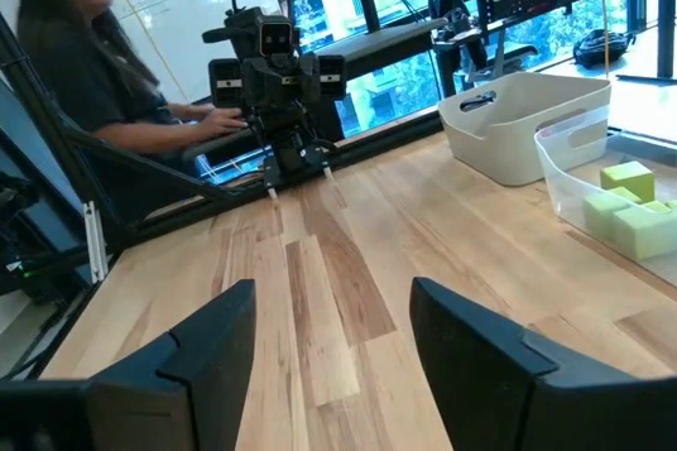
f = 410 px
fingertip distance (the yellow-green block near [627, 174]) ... 39 cm
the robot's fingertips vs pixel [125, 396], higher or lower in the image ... higher
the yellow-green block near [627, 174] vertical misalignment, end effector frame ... 3 cm down
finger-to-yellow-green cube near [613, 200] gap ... 31 cm
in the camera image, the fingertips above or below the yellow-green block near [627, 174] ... below
